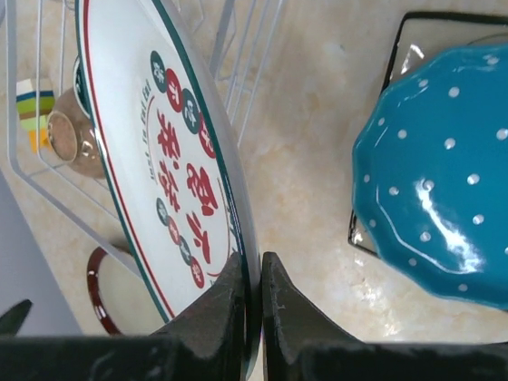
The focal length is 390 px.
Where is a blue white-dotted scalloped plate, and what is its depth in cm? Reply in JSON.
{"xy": [503, 150], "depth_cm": 28.8}
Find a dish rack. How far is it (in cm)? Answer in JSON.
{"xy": [230, 16], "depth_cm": 40.8}
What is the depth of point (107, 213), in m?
0.631
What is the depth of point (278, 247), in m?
0.459
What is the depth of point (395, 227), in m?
0.342
